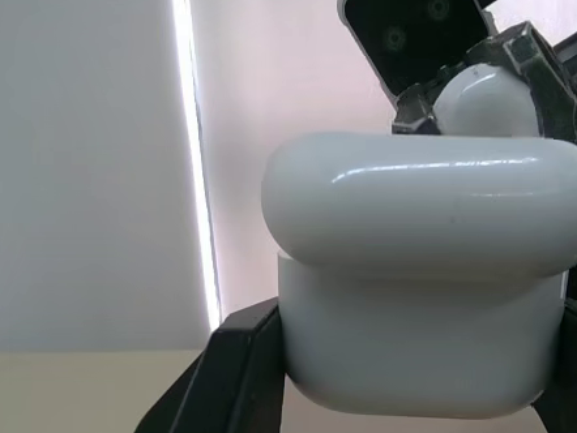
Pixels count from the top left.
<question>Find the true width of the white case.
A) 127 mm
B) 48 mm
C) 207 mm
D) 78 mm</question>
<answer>B)</answer>
